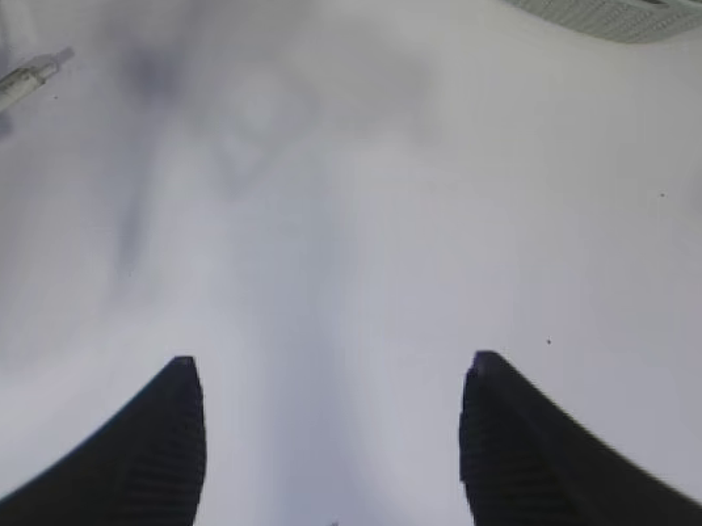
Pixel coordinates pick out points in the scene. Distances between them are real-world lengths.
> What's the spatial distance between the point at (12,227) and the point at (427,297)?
~9.9 inches.
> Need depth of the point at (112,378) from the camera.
~15.0 inches.
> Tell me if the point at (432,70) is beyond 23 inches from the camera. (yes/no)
No.
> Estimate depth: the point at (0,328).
~15.0 inches.
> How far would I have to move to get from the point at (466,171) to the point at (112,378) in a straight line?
~9.5 inches.
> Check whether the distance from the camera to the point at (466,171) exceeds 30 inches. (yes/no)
No.
